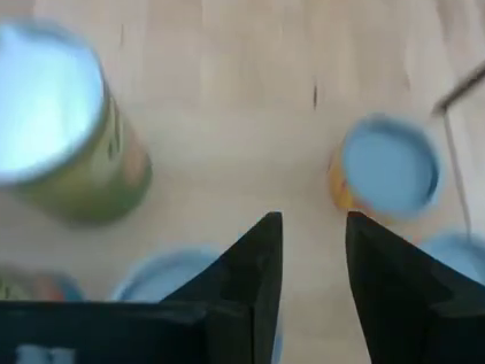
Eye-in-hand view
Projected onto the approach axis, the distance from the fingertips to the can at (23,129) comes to 35 mm.
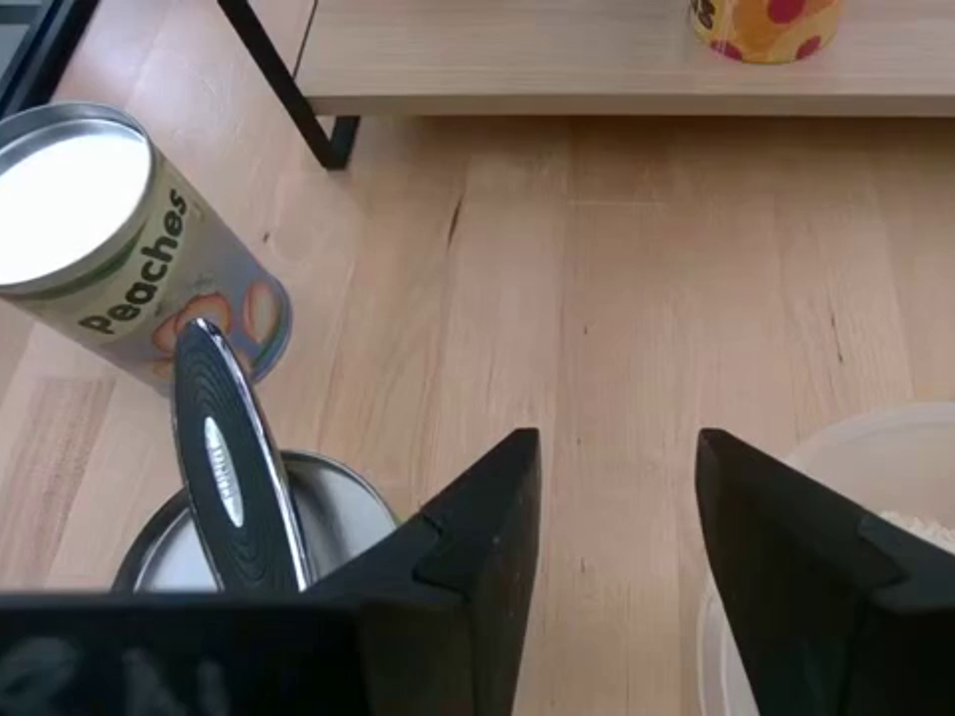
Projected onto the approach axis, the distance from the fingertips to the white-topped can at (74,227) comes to 91 mm.
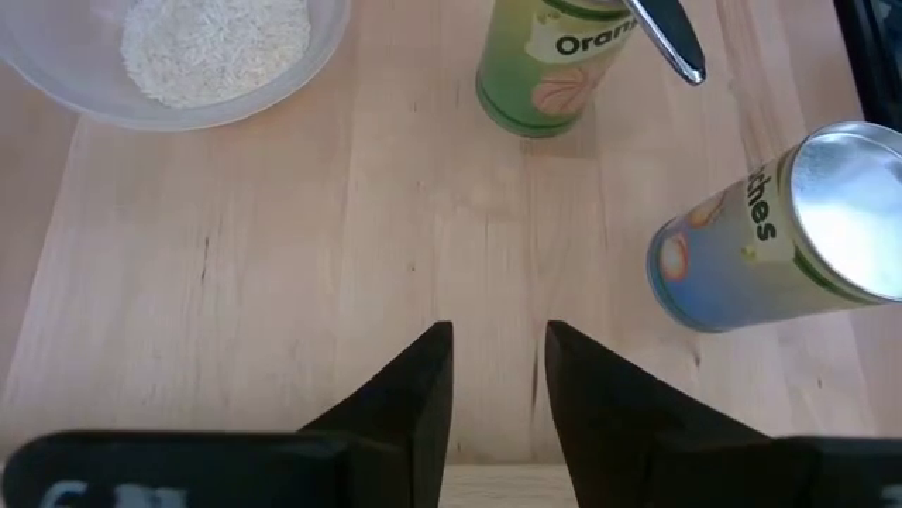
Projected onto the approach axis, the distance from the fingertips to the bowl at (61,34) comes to 140 mm.
